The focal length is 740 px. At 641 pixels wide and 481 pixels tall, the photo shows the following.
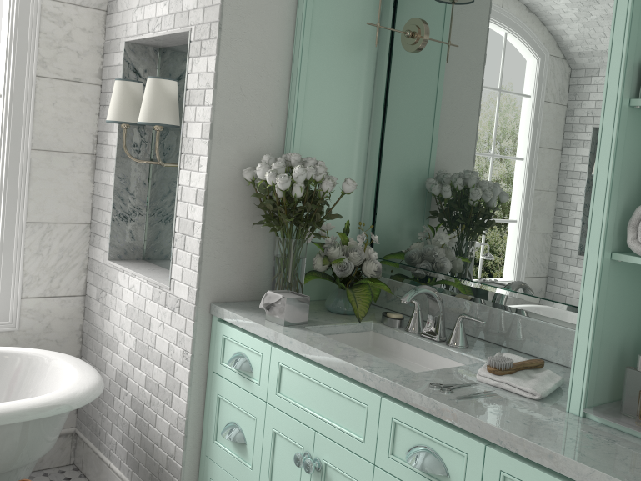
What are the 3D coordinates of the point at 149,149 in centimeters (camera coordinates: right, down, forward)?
(-87, -46, 378)

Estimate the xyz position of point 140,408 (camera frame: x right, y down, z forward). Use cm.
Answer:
(-81, 76, 341)

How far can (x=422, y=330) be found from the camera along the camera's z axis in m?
2.84

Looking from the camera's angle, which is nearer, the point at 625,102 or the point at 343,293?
the point at 625,102

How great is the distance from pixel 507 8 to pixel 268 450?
1.86 m

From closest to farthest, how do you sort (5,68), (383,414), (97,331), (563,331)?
(383,414), (563,331), (5,68), (97,331)

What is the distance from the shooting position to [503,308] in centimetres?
275

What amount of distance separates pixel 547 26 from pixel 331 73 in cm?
96

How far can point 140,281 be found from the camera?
11.3 feet

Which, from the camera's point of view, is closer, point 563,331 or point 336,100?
point 563,331

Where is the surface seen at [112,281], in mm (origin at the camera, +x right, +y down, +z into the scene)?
(-1024, 200, 3691)

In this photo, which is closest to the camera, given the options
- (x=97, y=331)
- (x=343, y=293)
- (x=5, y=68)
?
(x=343, y=293)

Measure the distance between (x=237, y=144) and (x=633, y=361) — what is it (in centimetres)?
170

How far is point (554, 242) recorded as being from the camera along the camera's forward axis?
8.47ft

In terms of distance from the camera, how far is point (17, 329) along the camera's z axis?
12.4 ft

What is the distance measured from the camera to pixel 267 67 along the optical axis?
3047 millimetres

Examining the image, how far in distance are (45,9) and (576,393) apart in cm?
305

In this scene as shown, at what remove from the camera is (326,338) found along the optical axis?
8.65 feet

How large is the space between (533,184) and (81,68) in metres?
2.40

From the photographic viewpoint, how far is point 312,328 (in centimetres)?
280

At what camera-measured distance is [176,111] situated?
3.19m

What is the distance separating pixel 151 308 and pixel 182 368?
0.38 meters

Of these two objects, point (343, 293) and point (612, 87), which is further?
point (343, 293)
